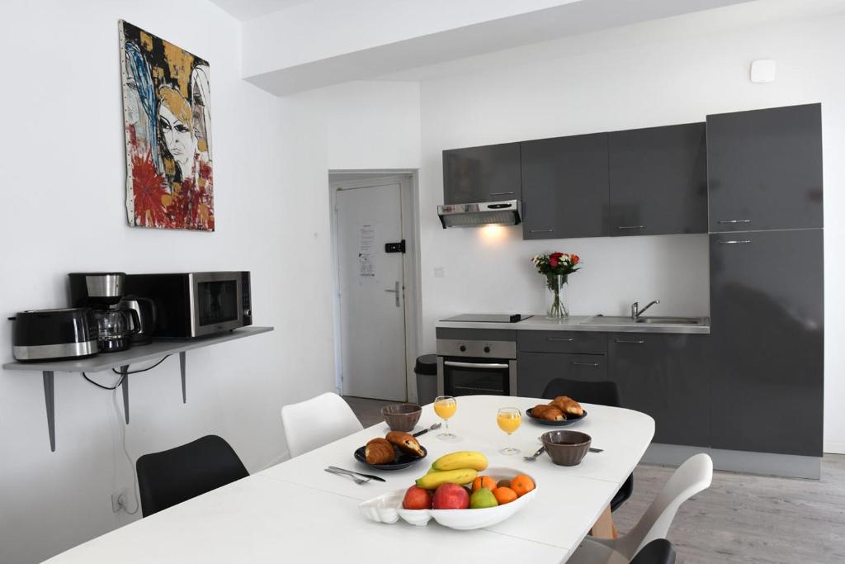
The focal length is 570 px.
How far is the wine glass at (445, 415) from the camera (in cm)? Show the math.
Opposite edges: (445, 396), (445, 440)
Real size ~ 14.3 cm
Size in the image = 440 - 396 = 44 px
Distance = focal length * real size / size in the image = 570 * 14.3 / 44 = 185.2 cm
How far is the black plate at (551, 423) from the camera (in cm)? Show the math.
Opposite edges: (525, 413), (586, 416)
Real size ~ 21.5 cm
Size in the image = sqrt((586 - 525)**2 + (416 - 413)**2) = 61 px
Distance = focal length * real size / size in the image = 570 * 21.5 / 61 = 200.9 cm
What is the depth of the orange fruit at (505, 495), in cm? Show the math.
Opposite edges: (496, 501), (516, 492)
Real size ~ 4.9 cm
Size in the image = sqrt((516 - 496)**2 + (501 - 492)**2) = 22 px
Distance = focal length * real size / size in the image = 570 * 4.9 / 22 = 127.0 cm
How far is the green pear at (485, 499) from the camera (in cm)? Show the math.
Opposite edges: (469, 501), (497, 501)
Real size ~ 6.1 cm
Size in the image = 497 - 469 = 28 px
Distance = focal length * real size / size in the image = 570 * 6.1 / 28 = 124.2 cm
